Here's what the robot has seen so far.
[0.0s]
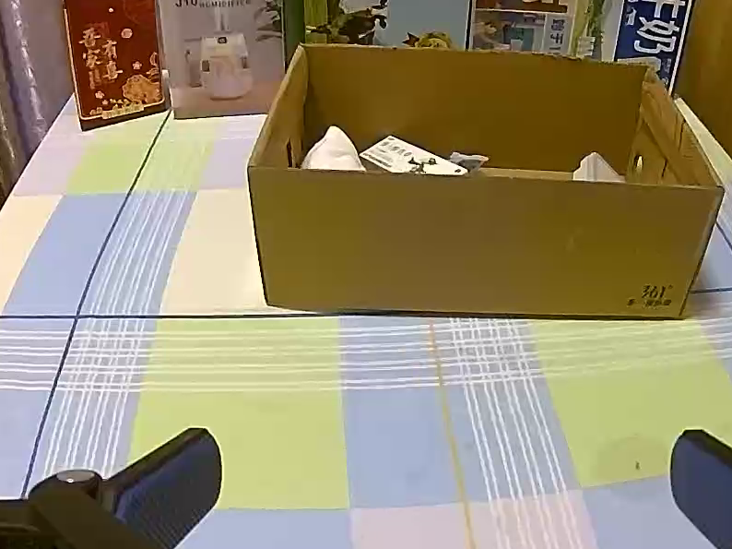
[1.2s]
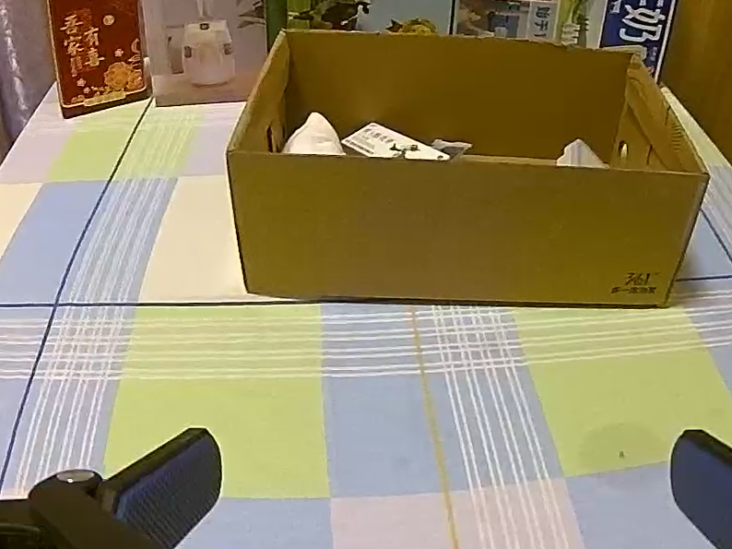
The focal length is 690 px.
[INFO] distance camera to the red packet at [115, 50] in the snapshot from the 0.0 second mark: 26 inches
